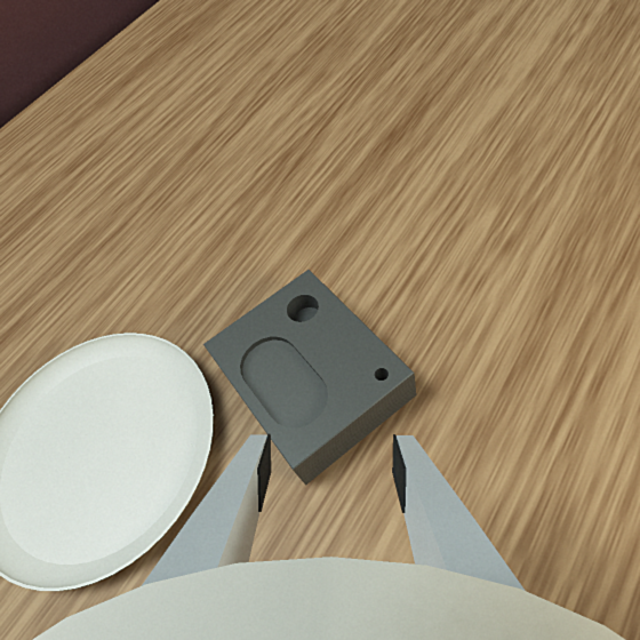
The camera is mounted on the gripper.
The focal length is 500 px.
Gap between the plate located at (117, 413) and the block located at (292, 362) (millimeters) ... 10
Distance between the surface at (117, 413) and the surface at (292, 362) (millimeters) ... 109
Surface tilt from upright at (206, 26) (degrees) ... 90
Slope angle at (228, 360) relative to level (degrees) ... 0
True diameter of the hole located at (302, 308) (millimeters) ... 18
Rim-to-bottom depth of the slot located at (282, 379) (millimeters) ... 4
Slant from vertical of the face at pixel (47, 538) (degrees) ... 90
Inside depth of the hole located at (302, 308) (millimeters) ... 13
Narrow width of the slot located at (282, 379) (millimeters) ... 30
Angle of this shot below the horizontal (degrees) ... 55
